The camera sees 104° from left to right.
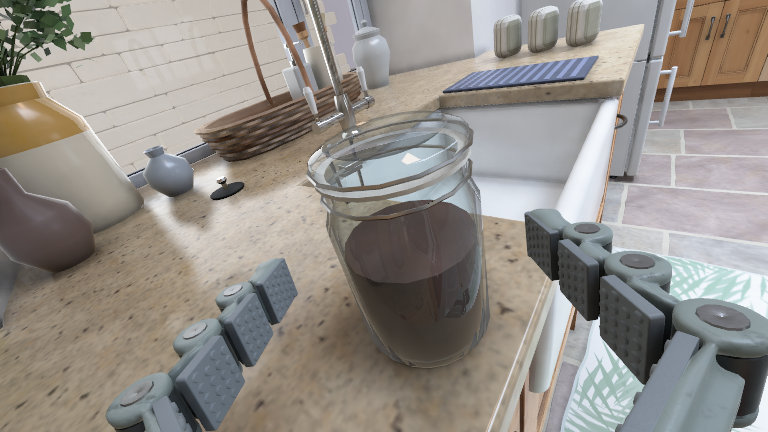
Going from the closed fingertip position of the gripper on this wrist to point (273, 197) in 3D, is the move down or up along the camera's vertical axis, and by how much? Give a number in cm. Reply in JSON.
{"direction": "up", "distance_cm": 5.3}

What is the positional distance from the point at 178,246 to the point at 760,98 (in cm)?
378.5

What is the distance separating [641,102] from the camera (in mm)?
1587

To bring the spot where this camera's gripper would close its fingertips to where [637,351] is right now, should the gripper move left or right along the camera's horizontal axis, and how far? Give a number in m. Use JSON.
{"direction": "right", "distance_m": 0.055}

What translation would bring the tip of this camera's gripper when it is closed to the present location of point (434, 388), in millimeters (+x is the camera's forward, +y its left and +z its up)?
(53, -25, -96)

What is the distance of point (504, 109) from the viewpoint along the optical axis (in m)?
0.810

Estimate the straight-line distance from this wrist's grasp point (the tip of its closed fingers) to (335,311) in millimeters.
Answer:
158

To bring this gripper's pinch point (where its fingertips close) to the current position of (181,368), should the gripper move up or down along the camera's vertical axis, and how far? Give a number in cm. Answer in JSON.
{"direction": "down", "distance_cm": 2.8}

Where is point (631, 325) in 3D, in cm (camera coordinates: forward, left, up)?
(7.6, -6.3, -2.8)

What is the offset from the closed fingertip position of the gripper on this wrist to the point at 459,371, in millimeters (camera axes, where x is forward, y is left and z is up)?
(59, -43, -87)

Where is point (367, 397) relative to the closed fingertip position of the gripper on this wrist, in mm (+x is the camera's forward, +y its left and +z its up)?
(59, 20, -105)

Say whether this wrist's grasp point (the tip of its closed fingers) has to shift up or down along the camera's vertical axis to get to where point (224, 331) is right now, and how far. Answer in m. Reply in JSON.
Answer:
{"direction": "down", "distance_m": 0.023}

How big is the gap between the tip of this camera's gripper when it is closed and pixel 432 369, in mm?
112

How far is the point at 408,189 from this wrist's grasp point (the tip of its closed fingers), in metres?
0.033

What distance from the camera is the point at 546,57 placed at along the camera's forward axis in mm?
987

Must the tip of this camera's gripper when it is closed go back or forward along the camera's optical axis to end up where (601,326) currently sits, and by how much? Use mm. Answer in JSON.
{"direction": "back", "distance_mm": 59}

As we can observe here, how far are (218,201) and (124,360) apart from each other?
13.89 inches

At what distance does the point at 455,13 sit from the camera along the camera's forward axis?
1272 millimetres

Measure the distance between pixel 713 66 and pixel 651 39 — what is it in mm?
1574

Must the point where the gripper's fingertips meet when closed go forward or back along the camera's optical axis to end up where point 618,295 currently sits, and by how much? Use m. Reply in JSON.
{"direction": "back", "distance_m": 0.069}
